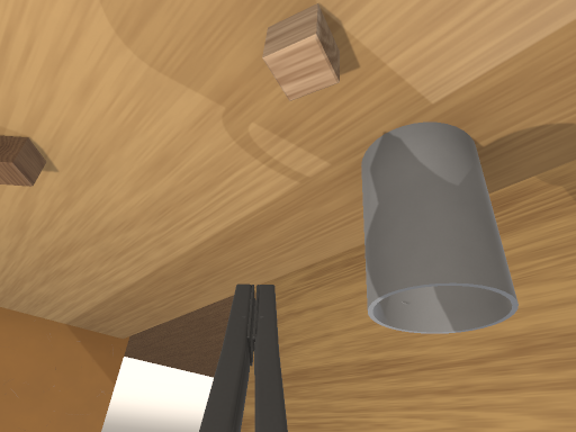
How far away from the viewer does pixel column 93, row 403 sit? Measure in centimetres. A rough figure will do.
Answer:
~70 cm
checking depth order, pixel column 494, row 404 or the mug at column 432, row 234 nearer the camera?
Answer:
the mug at column 432, row 234
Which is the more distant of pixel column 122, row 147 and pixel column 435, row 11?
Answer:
pixel column 122, row 147
